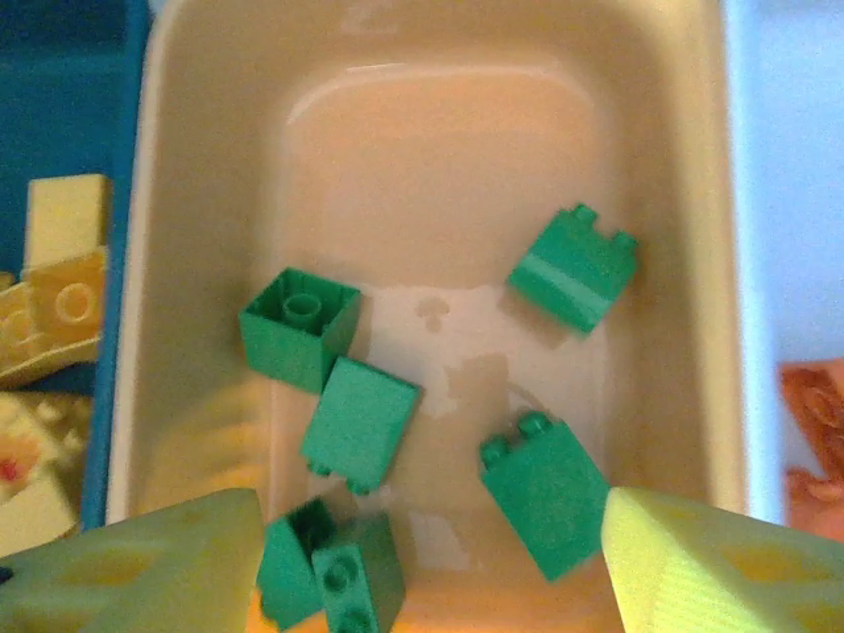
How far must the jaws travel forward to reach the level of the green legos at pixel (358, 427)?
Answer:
about 78 mm
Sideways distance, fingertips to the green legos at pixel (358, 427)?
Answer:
left: 25 mm
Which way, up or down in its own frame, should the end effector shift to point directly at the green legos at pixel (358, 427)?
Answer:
down
